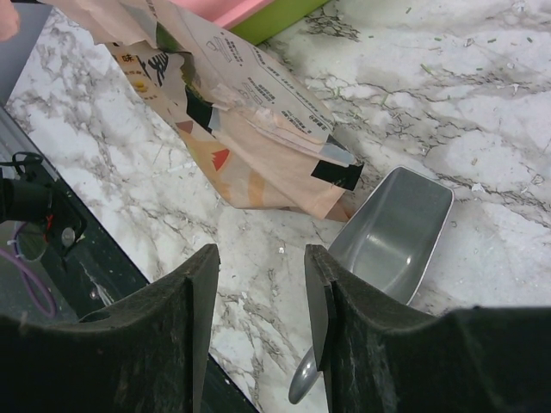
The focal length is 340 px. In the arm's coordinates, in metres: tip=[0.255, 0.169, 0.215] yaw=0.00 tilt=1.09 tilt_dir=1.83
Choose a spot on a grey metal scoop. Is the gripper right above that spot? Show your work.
Grey metal scoop: at (385, 245)
Going straight down, the gripper lands at: (357, 254)
Gap right in the image ≈ 0.028 m
Gap up in the image ≈ 0.007 m
Image right, in the arm's axes = (cos(yaw), sin(yaw)) = (cos(0.00), sin(0.00)) = (1.000, 0.000)
Image up, in the arm's axes = (-sin(yaw), cos(yaw)) = (0.000, 1.000)
Move = gap right * image right + gap up * image up = 0.028 * (1.000, 0.000) + 0.007 * (0.000, 1.000) = (0.028, 0.007) m
Target = tip + move = (0.255, 0.169) + (0.028, 0.007) = (0.283, 0.176) m
Length of the move = sqrt(0.028^2 + 0.007^2) = 0.029 m
Lined up (within 0.02 m)? 0.029 >= 0.02, so no
